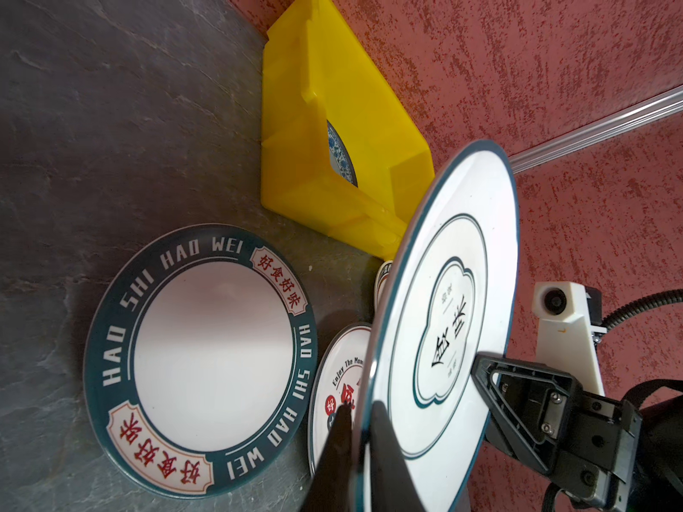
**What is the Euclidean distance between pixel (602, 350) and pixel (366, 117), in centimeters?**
63.6cm.

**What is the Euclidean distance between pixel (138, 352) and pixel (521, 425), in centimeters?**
25.2cm.

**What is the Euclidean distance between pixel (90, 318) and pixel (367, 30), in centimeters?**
45.0cm.

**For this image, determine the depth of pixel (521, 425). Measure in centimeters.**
18.6cm.

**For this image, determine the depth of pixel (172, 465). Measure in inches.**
7.3in.

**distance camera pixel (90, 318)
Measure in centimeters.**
18.2cm.

